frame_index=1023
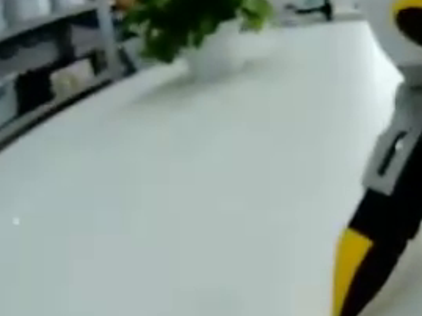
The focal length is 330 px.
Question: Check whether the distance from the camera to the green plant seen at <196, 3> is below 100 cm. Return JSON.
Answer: {"result": true}

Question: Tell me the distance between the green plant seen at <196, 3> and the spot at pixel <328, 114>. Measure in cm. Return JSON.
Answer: {"result_cm": 43.1}

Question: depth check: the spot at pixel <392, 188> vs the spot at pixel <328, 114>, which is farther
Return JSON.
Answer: {"result": "spot at pixel <328, 114>"}

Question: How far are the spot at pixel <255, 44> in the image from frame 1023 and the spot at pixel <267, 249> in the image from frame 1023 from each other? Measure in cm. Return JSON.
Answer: {"result_cm": 113.9}

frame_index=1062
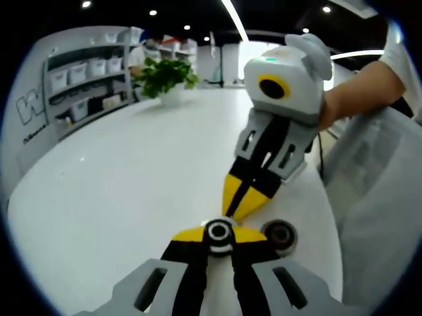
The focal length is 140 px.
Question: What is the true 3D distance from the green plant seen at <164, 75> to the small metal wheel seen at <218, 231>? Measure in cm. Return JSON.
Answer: {"result_cm": 70.7}

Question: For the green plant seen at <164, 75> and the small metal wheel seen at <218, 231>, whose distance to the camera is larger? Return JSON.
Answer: {"result": "green plant"}

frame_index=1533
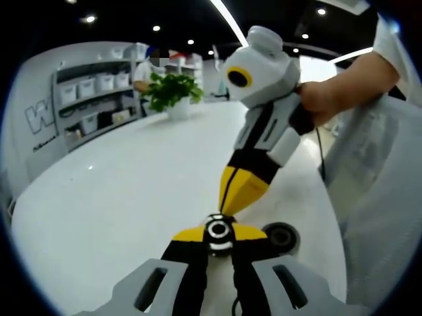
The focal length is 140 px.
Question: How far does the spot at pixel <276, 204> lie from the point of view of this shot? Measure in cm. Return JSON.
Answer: {"result_cm": 16.5}

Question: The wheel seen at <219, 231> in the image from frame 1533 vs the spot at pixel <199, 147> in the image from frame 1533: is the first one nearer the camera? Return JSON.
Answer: {"result": true}

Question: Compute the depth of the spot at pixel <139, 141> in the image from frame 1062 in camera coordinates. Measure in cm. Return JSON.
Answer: {"result_cm": 33.0}

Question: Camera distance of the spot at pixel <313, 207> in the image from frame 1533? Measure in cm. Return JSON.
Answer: {"result_cm": 14.7}

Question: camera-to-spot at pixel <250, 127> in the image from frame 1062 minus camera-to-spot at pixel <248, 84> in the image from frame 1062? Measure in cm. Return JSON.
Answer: {"result_cm": 4.0}

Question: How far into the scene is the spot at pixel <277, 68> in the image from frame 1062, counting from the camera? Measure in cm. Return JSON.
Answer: {"result_cm": 7.8}

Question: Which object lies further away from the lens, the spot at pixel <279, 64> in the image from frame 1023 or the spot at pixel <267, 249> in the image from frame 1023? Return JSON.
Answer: {"result": "spot at pixel <279, 64> in the image from frame 1023"}

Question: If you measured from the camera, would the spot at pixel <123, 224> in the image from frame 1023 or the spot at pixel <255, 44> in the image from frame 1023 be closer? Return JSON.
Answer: {"result": "spot at pixel <123, 224> in the image from frame 1023"}

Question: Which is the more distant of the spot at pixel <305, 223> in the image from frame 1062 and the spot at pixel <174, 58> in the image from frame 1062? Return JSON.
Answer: {"result": "spot at pixel <174, 58> in the image from frame 1062"}

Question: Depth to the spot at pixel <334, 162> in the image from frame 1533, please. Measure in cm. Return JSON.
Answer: {"result_cm": 19.5}

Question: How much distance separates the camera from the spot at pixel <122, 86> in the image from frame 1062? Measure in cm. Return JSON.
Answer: {"result_cm": 207.4}

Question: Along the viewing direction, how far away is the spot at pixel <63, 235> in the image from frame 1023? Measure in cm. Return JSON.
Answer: {"result_cm": 31.3}

